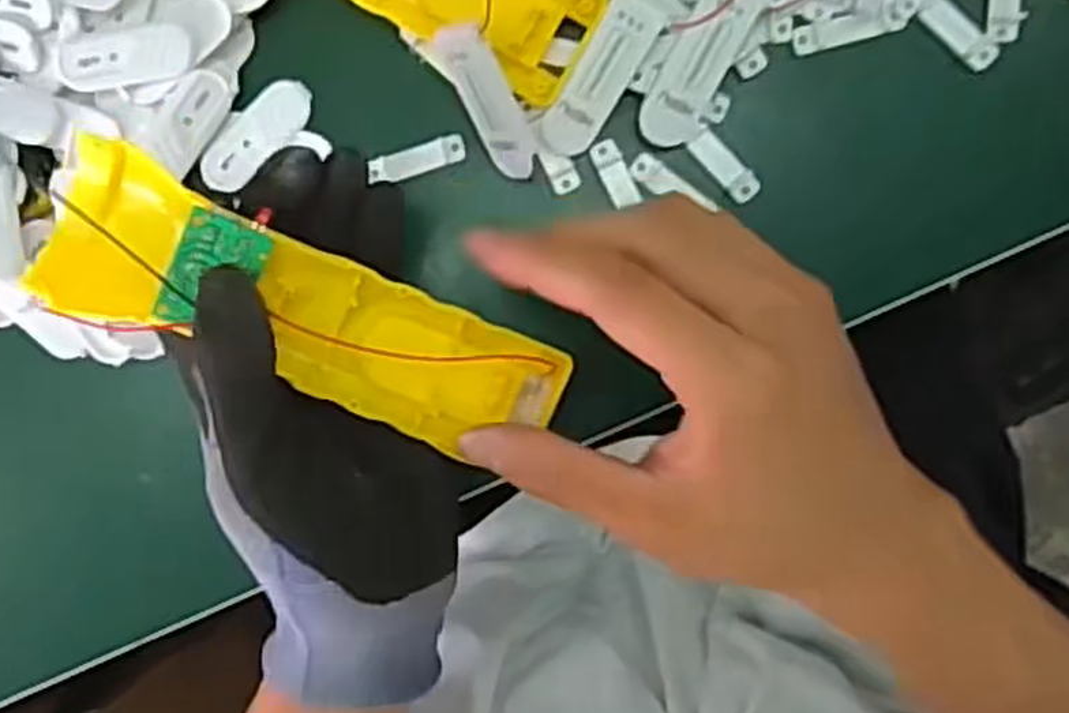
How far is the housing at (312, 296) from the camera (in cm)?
30.5
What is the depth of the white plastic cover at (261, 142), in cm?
36.8
